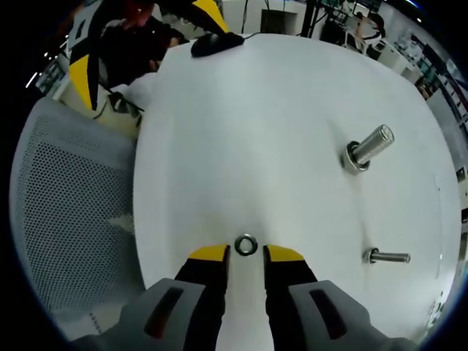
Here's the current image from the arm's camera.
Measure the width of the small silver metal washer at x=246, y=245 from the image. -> About 19 mm.
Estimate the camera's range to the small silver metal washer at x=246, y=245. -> Somewhere near 123 mm.
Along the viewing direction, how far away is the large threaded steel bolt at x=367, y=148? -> It's roughly 106 mm from the lens.
